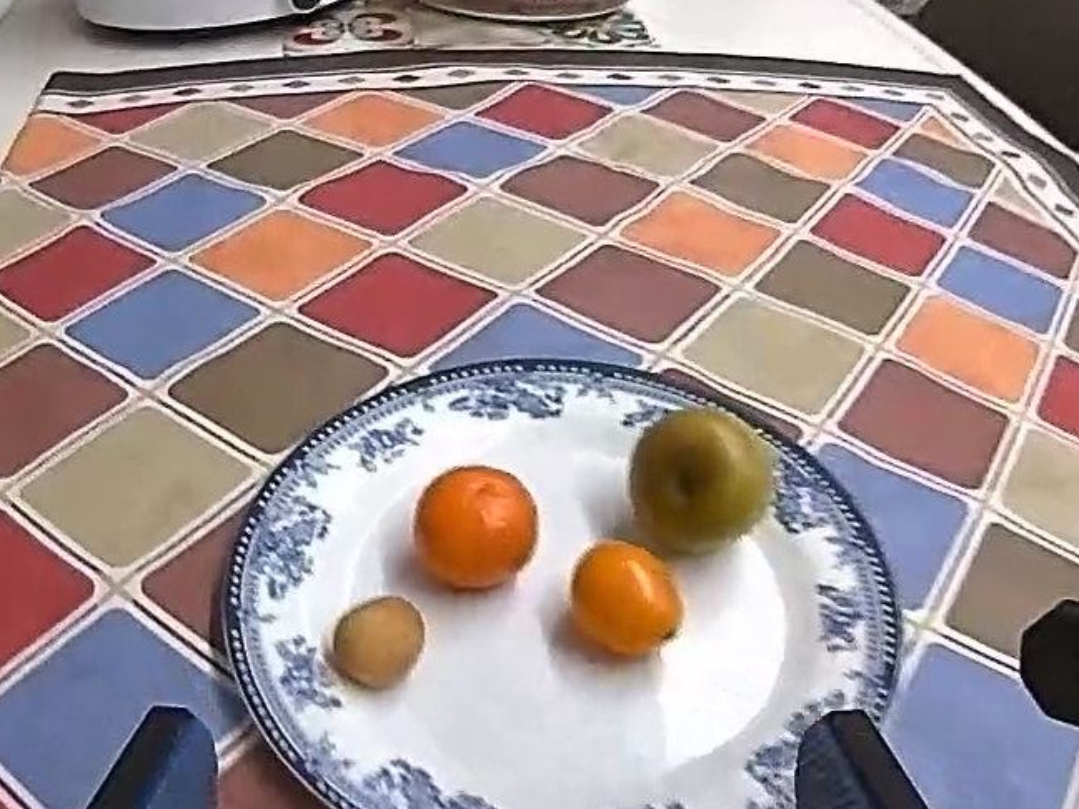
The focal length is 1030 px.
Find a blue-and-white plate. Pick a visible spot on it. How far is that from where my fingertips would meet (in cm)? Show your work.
Where the fingertips would meet: pixel (504, 730), depth ≈ 13.1 cm
Blue-and-white plate: pixel (540, 761), depth ≈ 28.4 cm
Forward = object depth - fingertip depth = 28.4 - 13.1 = 15.3 cm
Right of the fingertips ≈ 1.0 cm
Down from the fingertips ≈ 5.0 cm
Distance = √(forward² + right² + down²) = √(15.3² + 1.0² + 5.0²) = 16.1 cm
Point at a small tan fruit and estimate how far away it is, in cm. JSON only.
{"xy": [383, 635], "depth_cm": 29.2}
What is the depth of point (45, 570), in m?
0.33
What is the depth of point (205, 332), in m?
0.43
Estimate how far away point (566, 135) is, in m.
0.60
